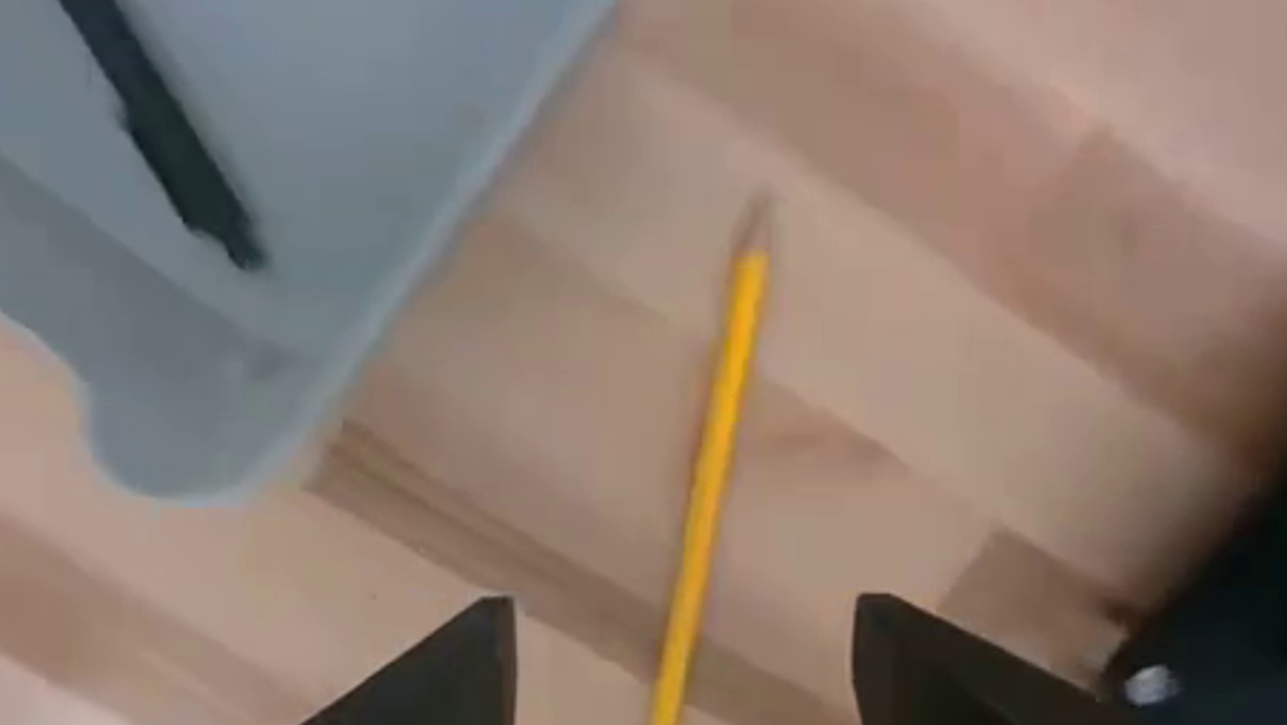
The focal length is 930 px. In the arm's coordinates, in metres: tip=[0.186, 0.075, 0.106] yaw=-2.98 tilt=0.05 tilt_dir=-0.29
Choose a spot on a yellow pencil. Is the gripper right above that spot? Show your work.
Yellow pencil: pixel (754, 258)
Where the gripper would land: (663, 378)
Offset right in the picture ~ 0.020 m
Offset up in the picture ~ 0.029 m
Picture right, in the arm's axes = (cos(yaw), sin(yaw)) = (cos(-2.98), sin(-2.98)) = (-0.987, -0.161)
Picture up, in the arm's axes = (-sin(yaw), cos(yaw)) = (0.161, -0.987)
Move = offset right * picture right + offset up * picture up = 0.020 * (-0.987, -0.161) + 0.029 * (0.161, -0.987) = (-0.015, -0.032) m
Target = tip + move = (0.186, 0.075) + (-0.015, -0.032) = (0.171, 0.043) m
Length of the move = sqrt((-0.015)**2 + (-0.032)**2) = 0.035 m
Lined up (within 0.02 m)? 0.035 >= 0.02, so no
